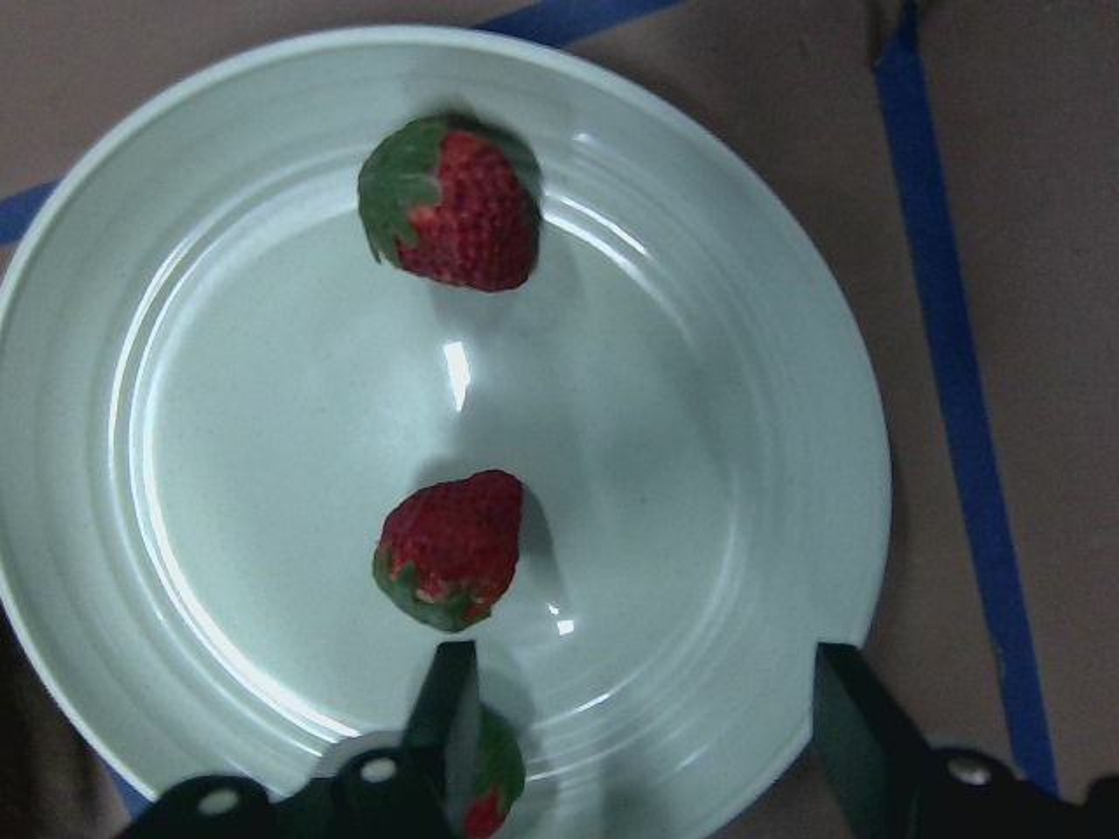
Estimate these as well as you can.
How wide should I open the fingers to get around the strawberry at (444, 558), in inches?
~1.2 inches
